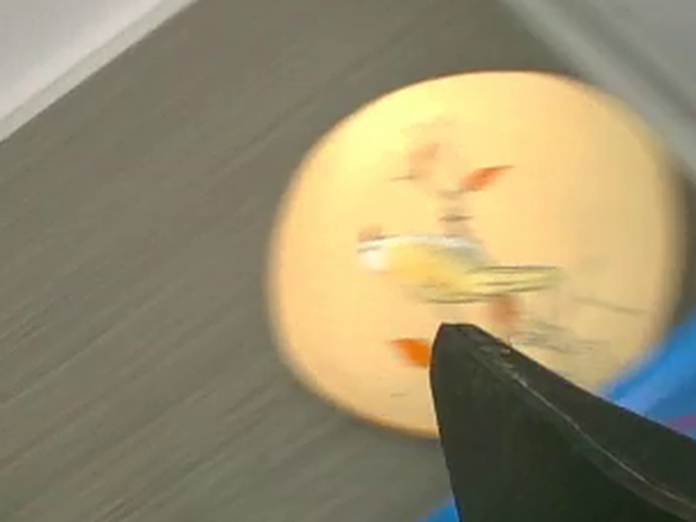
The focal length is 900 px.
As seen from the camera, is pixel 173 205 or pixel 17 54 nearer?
pixel 173 205

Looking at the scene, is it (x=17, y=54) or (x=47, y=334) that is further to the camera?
(x=17, y=54)

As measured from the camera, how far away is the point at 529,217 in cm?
45.5

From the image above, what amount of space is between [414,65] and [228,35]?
0.442ft

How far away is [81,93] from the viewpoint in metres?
0.61

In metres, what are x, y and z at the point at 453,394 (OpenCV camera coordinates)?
(0.016, 0.020, 0.141)

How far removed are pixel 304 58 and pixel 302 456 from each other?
24.6 cm

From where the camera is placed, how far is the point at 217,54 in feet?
1.92

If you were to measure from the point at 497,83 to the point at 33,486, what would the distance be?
33.5 cm

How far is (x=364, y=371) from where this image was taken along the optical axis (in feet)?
1.46

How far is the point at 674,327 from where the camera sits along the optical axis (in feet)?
1.39

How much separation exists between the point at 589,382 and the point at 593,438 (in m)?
0.31

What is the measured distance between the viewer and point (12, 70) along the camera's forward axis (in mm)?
631

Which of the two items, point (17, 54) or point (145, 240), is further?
point (17, 54)

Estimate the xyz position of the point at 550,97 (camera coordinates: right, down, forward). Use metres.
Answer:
(0.099, -0.081, 0.463)

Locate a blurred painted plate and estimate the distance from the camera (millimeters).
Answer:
(476,244), 461 millimeters

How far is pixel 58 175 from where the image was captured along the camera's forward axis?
58.4 cm

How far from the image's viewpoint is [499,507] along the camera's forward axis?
0.394 ft
